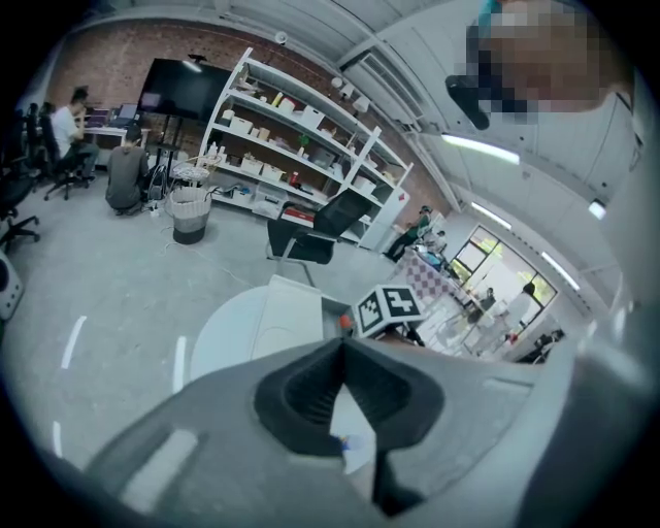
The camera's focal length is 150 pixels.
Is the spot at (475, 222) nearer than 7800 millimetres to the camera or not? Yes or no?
Yes.

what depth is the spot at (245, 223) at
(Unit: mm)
I'd estimate 1831 millimetres.

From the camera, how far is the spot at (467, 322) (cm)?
Estimated at 319.8 centimetres.

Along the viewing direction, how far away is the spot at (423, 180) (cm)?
Around 354.2 centimetres.

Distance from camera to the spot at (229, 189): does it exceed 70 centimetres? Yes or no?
Yes.

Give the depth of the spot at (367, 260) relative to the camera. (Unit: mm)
2961 millimetres, roughly.

